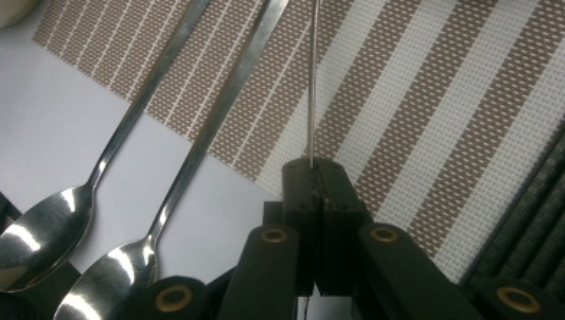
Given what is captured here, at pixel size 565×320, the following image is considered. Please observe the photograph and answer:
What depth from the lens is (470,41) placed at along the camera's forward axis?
107mm

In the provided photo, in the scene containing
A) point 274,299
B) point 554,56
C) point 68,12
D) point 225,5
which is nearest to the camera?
point 274,299

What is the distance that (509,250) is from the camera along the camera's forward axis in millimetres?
96

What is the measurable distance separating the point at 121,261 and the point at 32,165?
0.253 ft

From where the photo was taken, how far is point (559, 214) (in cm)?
9.3

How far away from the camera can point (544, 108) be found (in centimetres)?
10.0

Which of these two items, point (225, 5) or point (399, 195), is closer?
point (399, 195)

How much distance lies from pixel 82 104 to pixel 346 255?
14.7 cm

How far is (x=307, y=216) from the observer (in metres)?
0.076

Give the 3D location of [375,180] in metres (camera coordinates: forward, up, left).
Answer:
(0.112, -0.007, -0.033)

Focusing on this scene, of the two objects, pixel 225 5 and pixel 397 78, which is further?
pixel 225 5

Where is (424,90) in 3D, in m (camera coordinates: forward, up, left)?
(0.110, 0.025, -0.050)

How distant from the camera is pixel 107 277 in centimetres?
12.9

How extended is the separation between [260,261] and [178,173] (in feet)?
0.275

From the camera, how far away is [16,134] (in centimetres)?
16.3

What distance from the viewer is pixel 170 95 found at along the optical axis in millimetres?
139

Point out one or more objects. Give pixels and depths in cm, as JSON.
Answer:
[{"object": "thin utensil handle", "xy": [310, 75], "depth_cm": 12.0}]

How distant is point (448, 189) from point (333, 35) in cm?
7.0
